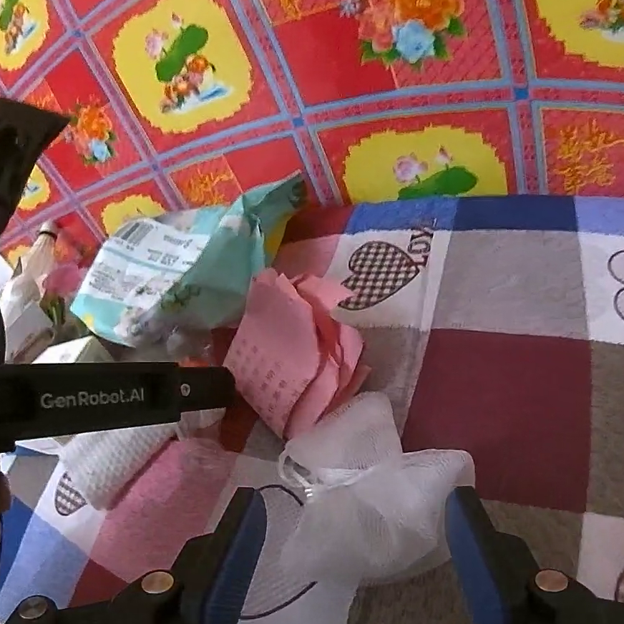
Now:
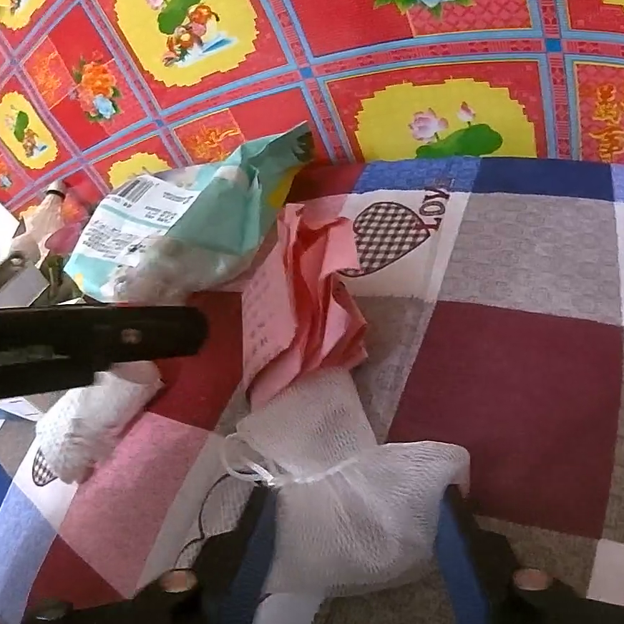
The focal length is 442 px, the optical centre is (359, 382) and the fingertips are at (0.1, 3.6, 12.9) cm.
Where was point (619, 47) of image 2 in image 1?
[579, 92]
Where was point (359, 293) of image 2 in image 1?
[361, 325]
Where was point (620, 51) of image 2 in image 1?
[580, 95]
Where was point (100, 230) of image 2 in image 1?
[105, 272]
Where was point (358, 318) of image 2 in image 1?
[358, 348]
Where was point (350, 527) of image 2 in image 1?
[372, 524]
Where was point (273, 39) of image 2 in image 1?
[267, 89]
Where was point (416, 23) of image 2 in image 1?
[399, 76]
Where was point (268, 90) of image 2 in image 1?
[261, 138]
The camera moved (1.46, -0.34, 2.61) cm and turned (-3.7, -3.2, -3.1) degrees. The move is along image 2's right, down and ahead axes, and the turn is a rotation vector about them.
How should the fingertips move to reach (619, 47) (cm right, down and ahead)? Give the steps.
Match in image 1: (579, 92)
Lens distortion: too large to triangulate
Depth by eye ≈ 13.4 cm
Right of the camera ≈ 12.2 cm
Down from the camera ≈ -15.8 cm
Offset = (right, down, depth) - fingertips = (12.2, -15.8, 13.4) - (0.1, 3.6, 12.9) = (12.1, -19.4, 0.5) cm
Would closing now pinch that exact spot? no
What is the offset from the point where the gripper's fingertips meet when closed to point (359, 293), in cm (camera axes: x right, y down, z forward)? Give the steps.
Match in image 1: (361, 325)
Lens distortion: small
Corrected for the turn = (361, 325) rotated by (3.7, 3.2, 3.1) degrees = (390, 296)
Shift in x = 390 - 359 = 31 px
Pixels from centre = 390 - 359 = 31 px
Depth = (focal length × move right - pixels from centre × move ahead) / shift = (442 × 1.46 - 31 × 2.61) / 31 = (645.32 - 80.91) / 31 = 564.41 / 31 = 18.2 cm
Right of the camera = (x - centre x) × depth / focal length = (359 - 359) × 18.2 / 442 = 0.0 cm
Down from the camera = (y - centre y) × depth / focal length = (293 - 382) × 18.2 / 442 = -3.7 cm
Offset = (right, down, depth) - fingertips = (0.0, -3.7, 18.2) - (0.1, 3.6, 12.9) = (-0.1, -7.3, 5.3) cm
Would closing now pinch that exact spot? no
